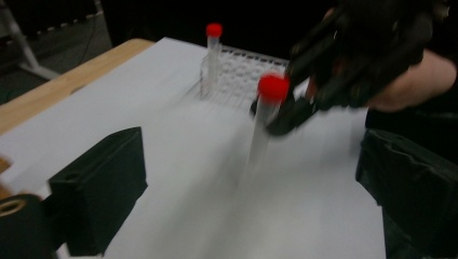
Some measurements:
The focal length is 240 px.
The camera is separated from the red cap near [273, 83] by 0.16 m.
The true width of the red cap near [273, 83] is 0.02 m.
